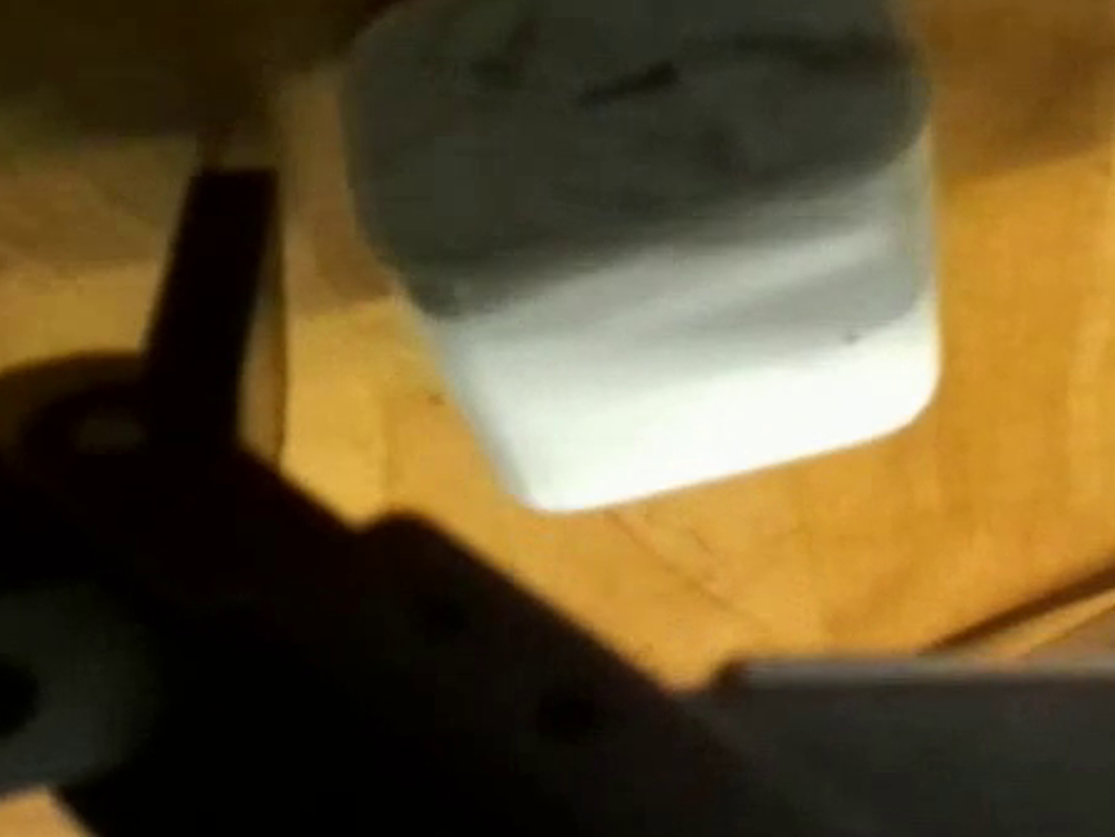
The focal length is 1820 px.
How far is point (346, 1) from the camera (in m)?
0.140
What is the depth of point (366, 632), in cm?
8.8
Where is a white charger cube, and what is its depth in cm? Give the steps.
Pixel: (659, 254)
Endpoints: (397, 286), (928, 138)
Size in the image = √((928 - 397)² + (286 - 138)²) = 551 px
Real size ≈ 3.8 cm
Depth = focal length · real size / size in the image = 1820 · 3.8 / 551 = 12.6 cm
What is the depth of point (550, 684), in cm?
8.4
